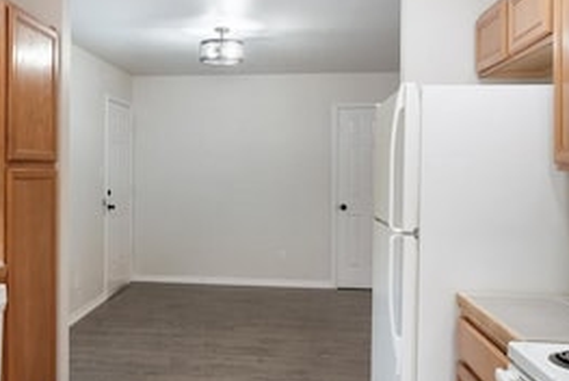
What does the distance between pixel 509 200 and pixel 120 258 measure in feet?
16.1

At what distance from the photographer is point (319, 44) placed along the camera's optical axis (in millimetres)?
5208

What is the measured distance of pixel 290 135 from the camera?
6.74 meters

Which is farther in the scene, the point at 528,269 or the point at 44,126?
the point at 44,126

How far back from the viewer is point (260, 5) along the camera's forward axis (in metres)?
3.91

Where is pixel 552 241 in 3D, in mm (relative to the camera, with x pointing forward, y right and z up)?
(2237, 923, -176)

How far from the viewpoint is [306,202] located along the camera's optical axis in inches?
266

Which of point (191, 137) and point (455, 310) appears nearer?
point (455, 310)

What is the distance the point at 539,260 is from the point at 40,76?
234 centimetres

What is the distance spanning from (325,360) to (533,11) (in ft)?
9.10

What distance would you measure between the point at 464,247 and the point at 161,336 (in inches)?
121

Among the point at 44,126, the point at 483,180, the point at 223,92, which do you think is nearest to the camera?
the point at 483,180

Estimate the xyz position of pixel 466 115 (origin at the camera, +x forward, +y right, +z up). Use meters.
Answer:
(2.21, 0.63, 0.27)

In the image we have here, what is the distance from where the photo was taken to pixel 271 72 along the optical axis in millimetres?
6595

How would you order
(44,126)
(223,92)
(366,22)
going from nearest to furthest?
1. (44,126)
2. (366,22)
3. (223,92)

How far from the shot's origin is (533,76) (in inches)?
119

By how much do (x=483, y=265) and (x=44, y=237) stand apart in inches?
81.2

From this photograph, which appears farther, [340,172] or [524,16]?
[340,172]

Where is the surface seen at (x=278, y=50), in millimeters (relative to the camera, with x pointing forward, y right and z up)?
(5436, -97, 1299)

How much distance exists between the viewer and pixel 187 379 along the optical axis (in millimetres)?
3715

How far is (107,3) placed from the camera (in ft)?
12.1

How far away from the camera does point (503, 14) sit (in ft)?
8.79

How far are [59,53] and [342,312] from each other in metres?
3.71
